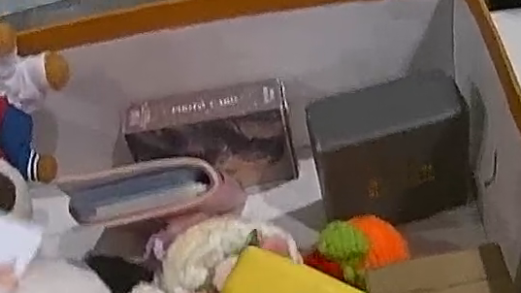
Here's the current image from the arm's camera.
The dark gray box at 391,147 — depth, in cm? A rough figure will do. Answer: 35
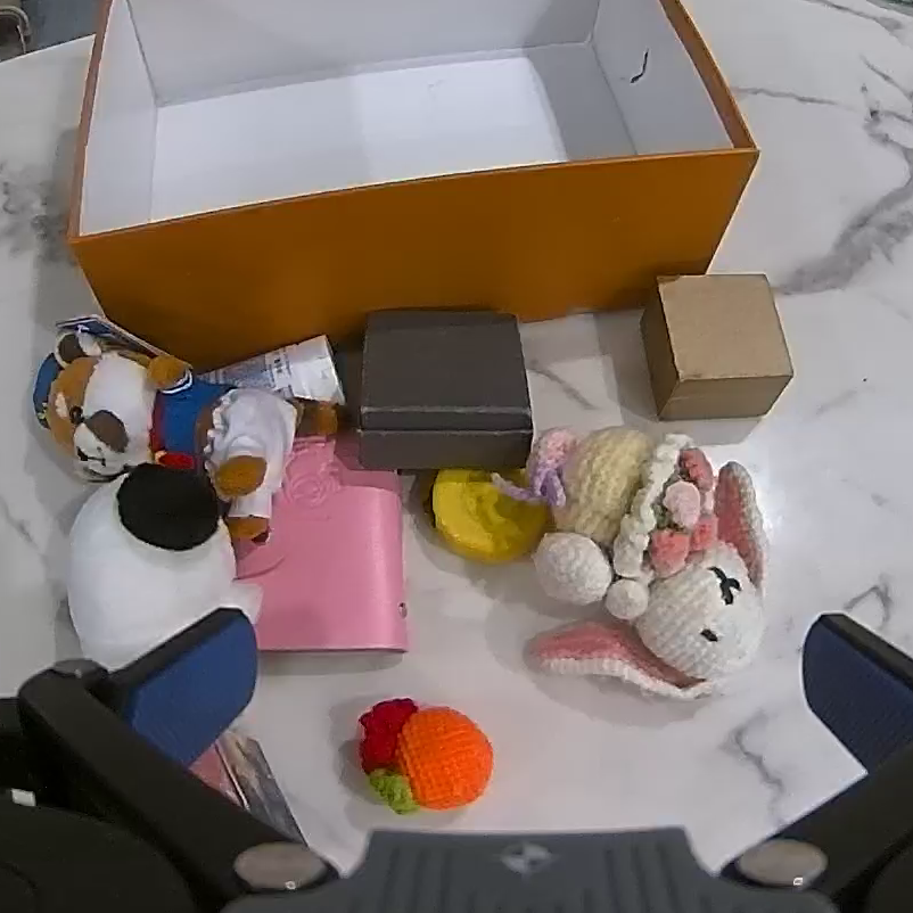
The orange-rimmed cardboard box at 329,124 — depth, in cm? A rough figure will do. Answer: 46
